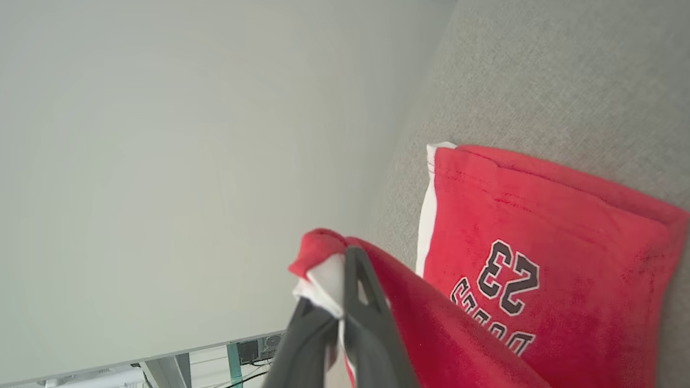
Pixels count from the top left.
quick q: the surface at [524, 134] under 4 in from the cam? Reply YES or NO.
NO
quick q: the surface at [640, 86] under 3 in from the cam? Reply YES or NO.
NO
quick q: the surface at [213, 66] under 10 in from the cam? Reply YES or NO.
NO
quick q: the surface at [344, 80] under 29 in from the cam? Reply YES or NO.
YES
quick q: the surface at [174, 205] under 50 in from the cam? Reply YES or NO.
YES
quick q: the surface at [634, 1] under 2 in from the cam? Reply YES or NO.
NO
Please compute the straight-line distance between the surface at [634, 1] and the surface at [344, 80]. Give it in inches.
around 17 in
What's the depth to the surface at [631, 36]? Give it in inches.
around 5 in
